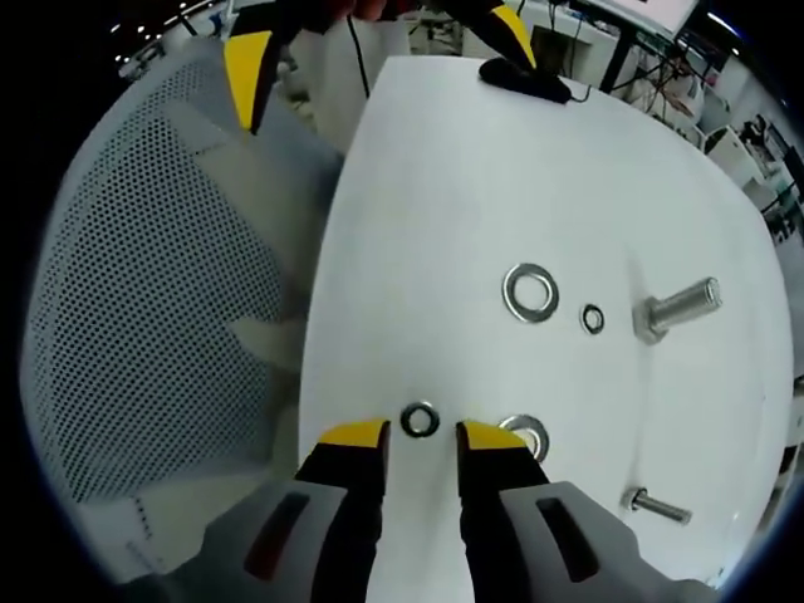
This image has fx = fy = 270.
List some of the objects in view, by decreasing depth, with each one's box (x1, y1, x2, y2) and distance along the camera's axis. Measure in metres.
1. metal washer: [503, 264, 559, 323]; 0.138 m
2. metal washer: [580, 304, 604, 335]; 0.137 m
3. metal washer: [399, 401, 440, 438]; 0.126 m
4. metal washer: [499, 415, 550, 462]; 0.121 m

